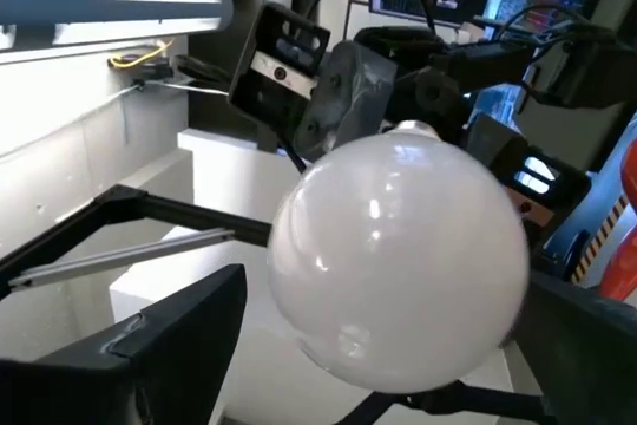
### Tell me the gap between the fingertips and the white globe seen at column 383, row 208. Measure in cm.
The straight-line distance between the gripper tips and the white globe seen at column 383, row 208 is 3.6 centimeters.

